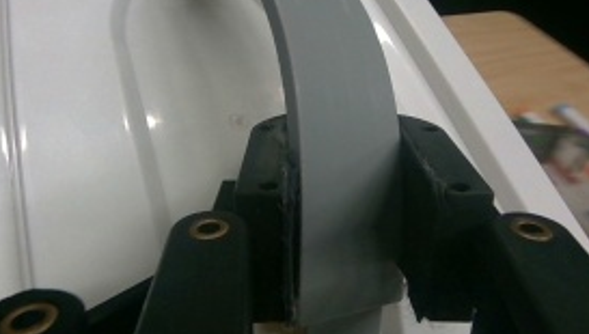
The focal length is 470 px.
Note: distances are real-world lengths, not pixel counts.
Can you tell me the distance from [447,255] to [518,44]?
663 mm

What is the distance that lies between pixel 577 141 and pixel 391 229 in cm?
48.8

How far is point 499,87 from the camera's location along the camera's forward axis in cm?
55.2

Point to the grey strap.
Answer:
[333, 108]

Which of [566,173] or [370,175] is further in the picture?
[566,173]

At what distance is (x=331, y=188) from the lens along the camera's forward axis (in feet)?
0.284

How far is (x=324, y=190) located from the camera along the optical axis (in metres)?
0.086

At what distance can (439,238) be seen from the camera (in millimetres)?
78

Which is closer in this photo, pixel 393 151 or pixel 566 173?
pixel 393 151

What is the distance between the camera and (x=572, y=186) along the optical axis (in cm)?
44.3

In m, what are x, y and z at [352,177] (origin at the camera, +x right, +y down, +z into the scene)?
(0.011, 0.002, 0.088)

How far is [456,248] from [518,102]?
20.62 inches

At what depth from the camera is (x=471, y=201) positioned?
0.076 m

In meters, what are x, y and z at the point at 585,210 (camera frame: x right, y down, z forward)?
(0.268, 0.040, 0.428)

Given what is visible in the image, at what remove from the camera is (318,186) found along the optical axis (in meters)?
0.086

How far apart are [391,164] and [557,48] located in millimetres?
693

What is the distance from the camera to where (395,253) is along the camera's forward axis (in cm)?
9.3
